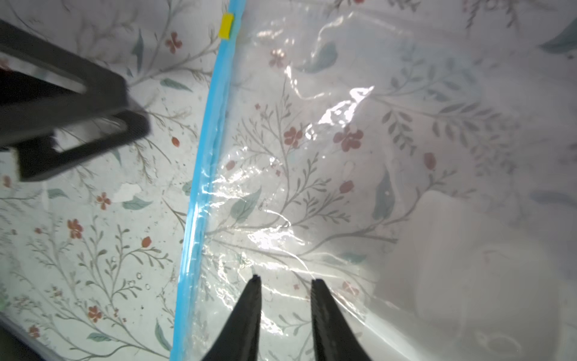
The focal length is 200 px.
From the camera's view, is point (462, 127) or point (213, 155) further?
point (213, 155)

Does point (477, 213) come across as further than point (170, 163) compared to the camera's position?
No

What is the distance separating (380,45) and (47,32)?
281mm

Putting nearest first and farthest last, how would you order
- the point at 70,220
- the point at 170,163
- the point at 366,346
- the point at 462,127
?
1. the point at 462,127
2. the point at 366,346
3. the point at 170,163
4. the point at 70,220

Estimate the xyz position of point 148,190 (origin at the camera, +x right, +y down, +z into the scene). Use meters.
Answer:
(-0.115, 0.012, 0.167)

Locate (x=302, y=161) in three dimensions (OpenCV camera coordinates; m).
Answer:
(0.011, -0.008, 0.136)

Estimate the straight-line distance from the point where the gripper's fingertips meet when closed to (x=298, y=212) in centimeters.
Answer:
5.3

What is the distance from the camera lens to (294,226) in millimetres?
140

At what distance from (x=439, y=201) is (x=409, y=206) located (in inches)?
0.65

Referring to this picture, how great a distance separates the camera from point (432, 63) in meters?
0.115

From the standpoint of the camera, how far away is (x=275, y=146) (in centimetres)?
14.0

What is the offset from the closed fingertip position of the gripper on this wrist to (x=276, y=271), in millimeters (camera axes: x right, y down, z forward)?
(-7, 15, 52)

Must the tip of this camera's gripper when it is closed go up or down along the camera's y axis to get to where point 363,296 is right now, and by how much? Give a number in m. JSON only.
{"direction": "down", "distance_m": 0.024}

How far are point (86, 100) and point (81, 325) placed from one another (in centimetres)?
22.7

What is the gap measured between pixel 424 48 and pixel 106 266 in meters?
0.291

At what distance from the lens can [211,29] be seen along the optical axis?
0.144 metres

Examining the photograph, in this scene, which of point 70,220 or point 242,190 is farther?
point 70,220

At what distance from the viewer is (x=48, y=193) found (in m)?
0.194

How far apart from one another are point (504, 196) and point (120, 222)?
0.906 feet

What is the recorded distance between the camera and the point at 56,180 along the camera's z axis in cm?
19.0

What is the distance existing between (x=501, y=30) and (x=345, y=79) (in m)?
0.082

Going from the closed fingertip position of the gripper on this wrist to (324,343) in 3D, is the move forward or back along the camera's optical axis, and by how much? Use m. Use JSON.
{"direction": "back", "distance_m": 0.022}

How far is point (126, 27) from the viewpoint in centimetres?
16.1

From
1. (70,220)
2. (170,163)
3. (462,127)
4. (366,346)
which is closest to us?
(462,127)

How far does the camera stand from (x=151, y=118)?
0.529 ft

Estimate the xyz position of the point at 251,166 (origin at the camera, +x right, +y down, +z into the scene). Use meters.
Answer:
(-0.026, -0.006, 0.145)

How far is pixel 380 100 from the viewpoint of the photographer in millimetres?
123
